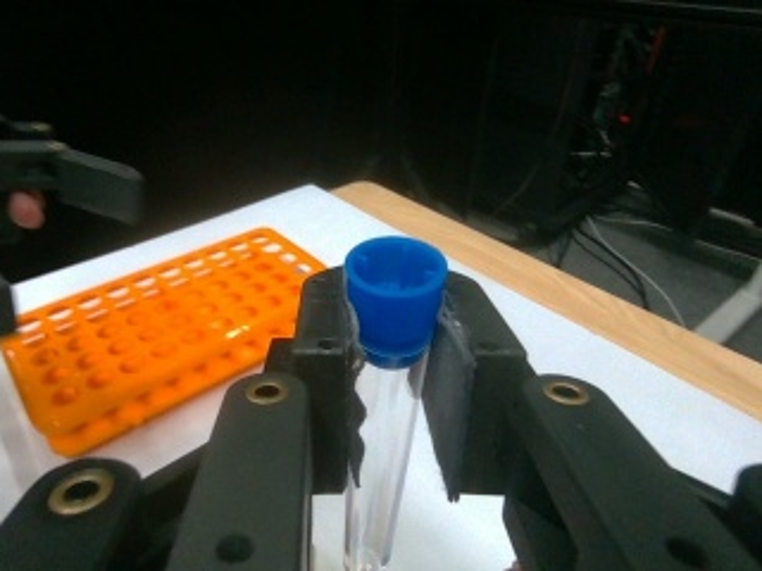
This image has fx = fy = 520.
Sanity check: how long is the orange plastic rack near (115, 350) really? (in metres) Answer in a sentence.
The longest side of the orange plastic rack near (115, 350) is approximately 0.238 metres.

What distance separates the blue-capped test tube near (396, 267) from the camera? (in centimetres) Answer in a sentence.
Measured from the camera, the blue-capped test tube near (396, 267) is 8.5 centimetres away.

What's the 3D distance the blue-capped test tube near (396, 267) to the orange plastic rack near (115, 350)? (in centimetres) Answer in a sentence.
The blue-capped test tube near (396, 267) and the orange plastic rack near (115, 350) sit about 33.0 centimetres from each other.

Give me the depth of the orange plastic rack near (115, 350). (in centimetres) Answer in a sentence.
The z-distance from the camera to the orange plastic rack near (115, 350) is 36.6 centimetres.

